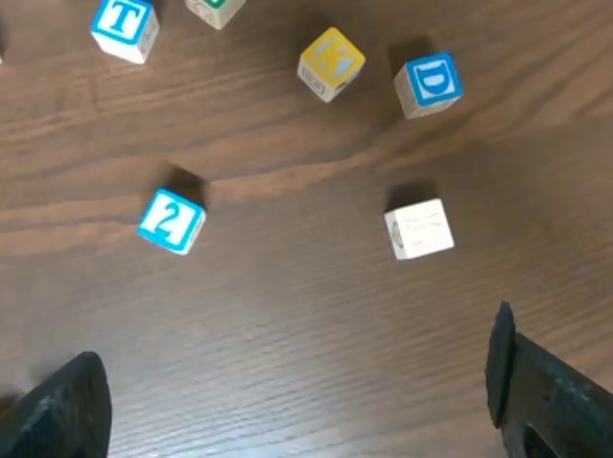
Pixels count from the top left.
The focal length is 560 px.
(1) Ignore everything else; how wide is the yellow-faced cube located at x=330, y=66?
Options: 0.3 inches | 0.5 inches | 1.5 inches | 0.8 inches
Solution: 1.5 inches
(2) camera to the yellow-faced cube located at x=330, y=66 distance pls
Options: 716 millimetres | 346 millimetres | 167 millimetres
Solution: 346 millimetres
